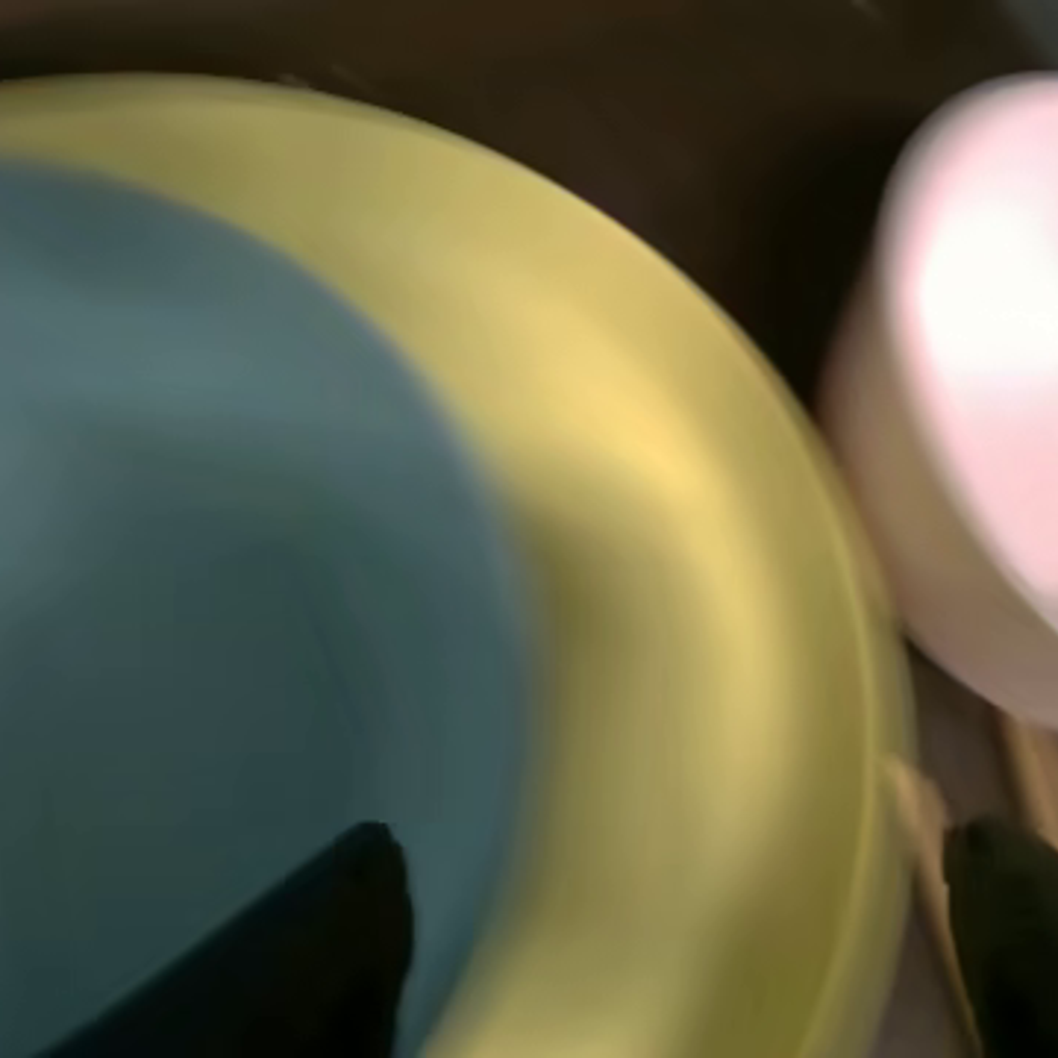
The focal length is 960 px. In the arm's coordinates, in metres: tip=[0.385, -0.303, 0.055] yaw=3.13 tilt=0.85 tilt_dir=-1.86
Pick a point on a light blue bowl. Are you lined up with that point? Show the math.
Light blue bowl: pixel (45, 589)
Where the gripper would land if lowered vertically: (557, 871)
Offset right in the picture: about -0.075 m
Offset up in the picture: about 0.036 m
Picture right, in the arm's axes = (cos(yaw), sin(yaw)) = (cos(3.13), sin(3.13)) = (-1.000, 0.012)
Picture up, in the arm's axes = (-sin(yaw), cos(yaw)) = (-0.012, -1.000)
Move = offset right * picture right + offset up * picture up = -0.075 * (-1.000, 0.012) + 0.036 * (-0.012, -1.000) = (0.075, -0.037) m
Goal = tip + move = (0.385, -0.303) + (0.075, -0.037) = (0.460, -0.340) m
Length of the move = sqrt(0.075^2 + (-0.037)^2) = 0.084 m
Lined up (within 0.02 m)? 0.084 >= 0.02, so no
